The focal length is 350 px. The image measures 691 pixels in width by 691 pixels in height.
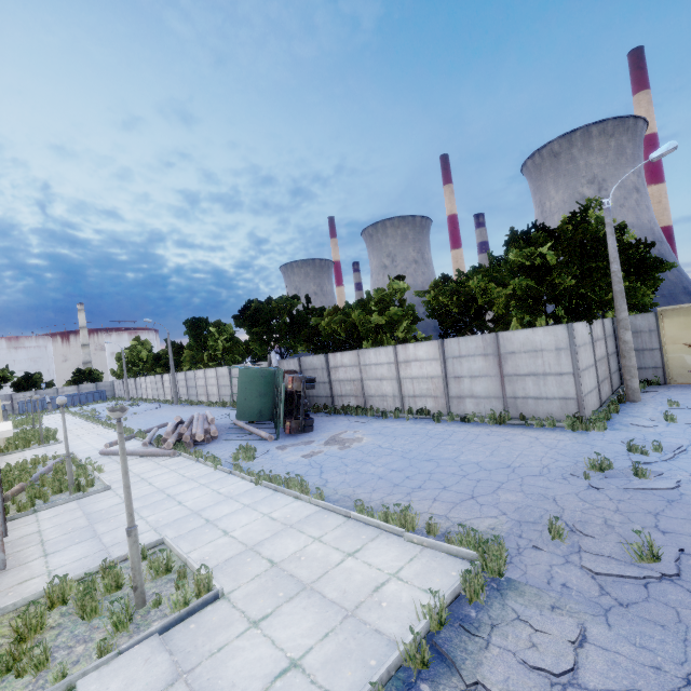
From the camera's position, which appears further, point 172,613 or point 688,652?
point 172,613

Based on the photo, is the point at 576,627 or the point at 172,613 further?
the point at 172,613

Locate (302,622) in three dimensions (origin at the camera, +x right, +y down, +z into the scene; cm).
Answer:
(-62, 400, 498)

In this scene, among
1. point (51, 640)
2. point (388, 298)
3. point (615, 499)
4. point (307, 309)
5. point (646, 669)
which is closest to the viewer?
point (646, 669)

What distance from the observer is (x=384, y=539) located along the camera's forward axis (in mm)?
6852

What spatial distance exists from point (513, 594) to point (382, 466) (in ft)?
20.0

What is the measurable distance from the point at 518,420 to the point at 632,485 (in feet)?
22.0

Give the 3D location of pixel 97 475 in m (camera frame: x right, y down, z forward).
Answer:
(-9.84, 5.17, 13.72)

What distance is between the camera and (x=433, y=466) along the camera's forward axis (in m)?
10.4

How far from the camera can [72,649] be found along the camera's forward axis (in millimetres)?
5031

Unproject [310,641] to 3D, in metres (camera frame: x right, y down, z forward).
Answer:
(-0.47, 3.97, 4.63)

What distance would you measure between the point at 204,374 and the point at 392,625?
119 feet

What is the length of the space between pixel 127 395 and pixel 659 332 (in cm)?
6672

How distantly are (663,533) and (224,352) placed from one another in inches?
1530

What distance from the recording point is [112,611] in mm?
5742

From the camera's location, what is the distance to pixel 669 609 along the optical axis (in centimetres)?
442

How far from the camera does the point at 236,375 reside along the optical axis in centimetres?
3250

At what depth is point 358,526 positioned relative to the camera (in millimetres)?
7480

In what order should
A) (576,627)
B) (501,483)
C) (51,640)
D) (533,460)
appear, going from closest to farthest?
(576,627) < (51,640) < (501,483) < (533,460)

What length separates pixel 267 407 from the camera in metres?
21.5

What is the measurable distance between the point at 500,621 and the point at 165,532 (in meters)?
7.47

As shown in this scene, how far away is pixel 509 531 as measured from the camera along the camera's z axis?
6.57 meters

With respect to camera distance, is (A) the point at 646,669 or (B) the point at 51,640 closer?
(A) the point at 646,669
